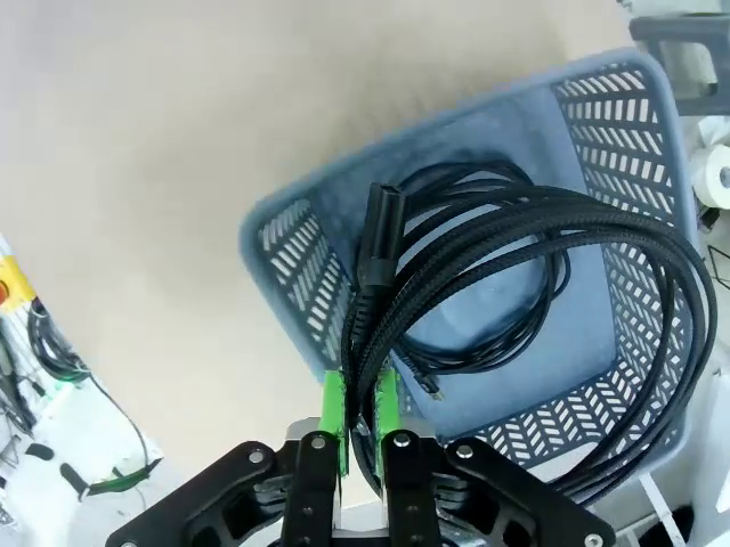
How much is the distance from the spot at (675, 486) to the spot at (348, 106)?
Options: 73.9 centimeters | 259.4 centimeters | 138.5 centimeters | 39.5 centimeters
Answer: 259.4 centimeters
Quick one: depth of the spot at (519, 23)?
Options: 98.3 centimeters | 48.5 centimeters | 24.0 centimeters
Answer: 24.0 centimeters
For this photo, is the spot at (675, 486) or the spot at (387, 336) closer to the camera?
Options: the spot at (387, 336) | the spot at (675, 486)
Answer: the spot at (387, 336)
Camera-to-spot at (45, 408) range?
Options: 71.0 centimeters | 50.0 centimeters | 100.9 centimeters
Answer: 50.0 centimeters
